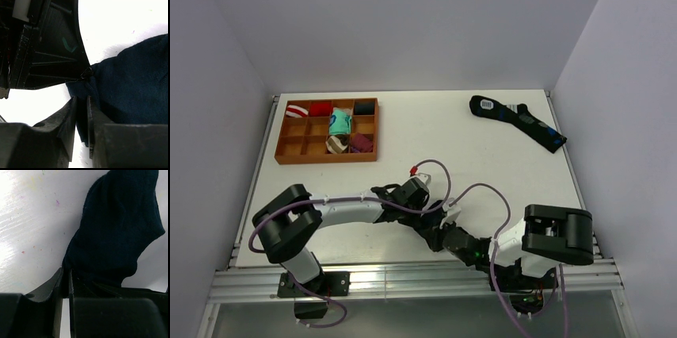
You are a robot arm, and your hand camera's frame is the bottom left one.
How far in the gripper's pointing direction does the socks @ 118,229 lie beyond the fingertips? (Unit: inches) 1.2 inches
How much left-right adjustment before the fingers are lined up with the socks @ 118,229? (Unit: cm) right by 5.3 centimeters
